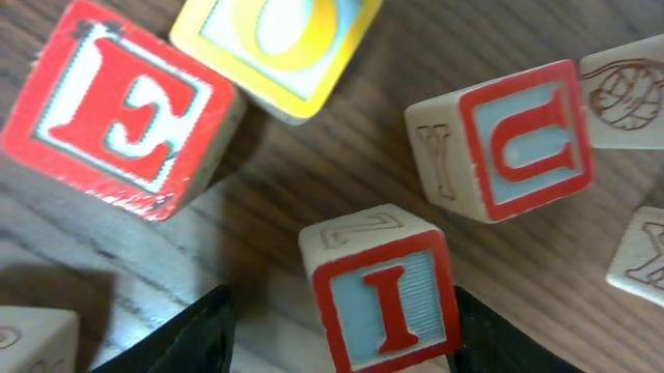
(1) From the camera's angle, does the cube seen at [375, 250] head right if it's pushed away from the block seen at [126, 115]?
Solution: Yes
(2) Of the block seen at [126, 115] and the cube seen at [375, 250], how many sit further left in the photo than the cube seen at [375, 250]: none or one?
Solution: One
